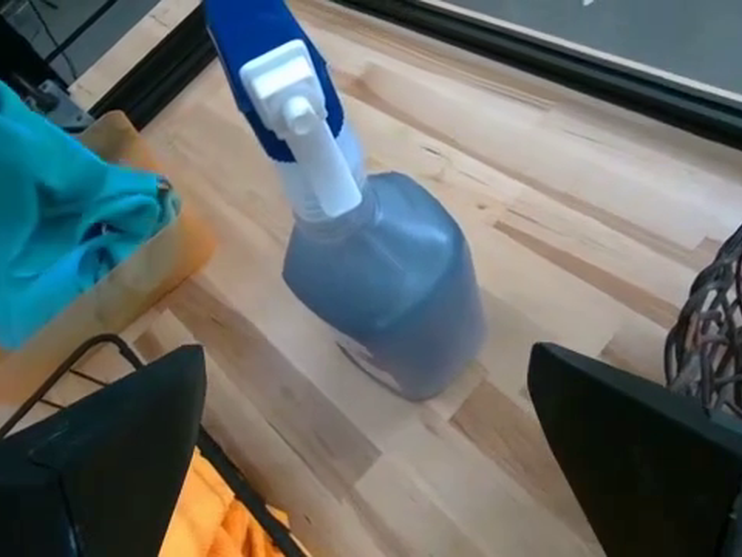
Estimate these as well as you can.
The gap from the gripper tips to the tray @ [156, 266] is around 361 mm.
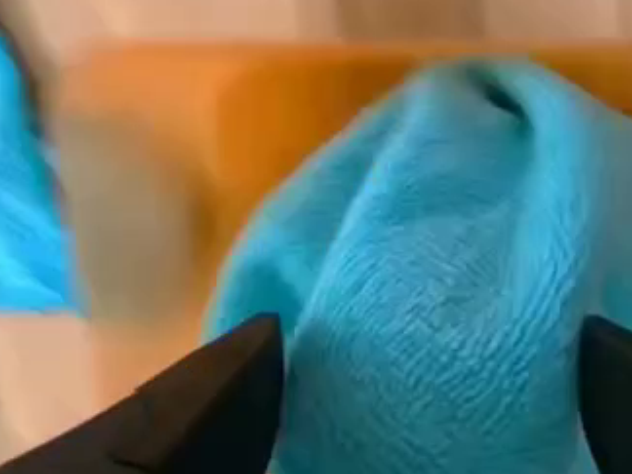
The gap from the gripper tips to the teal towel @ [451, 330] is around 6 mm.
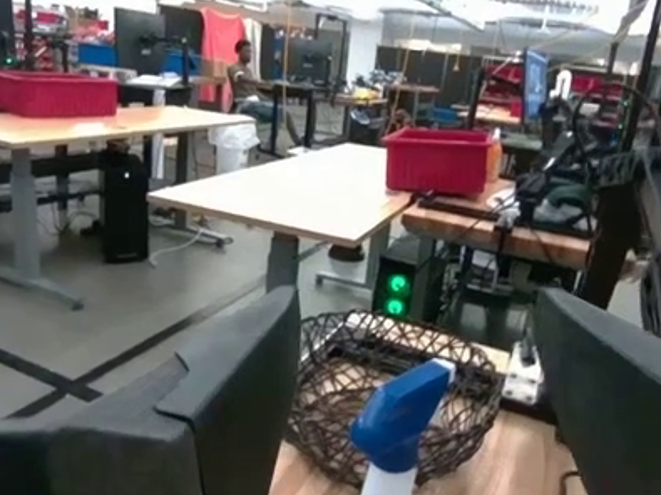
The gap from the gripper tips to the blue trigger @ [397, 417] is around 271 mm.
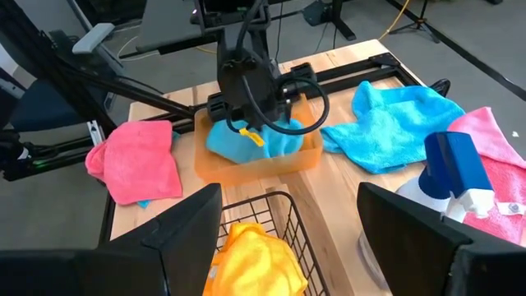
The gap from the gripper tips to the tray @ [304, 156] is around 407 mm.
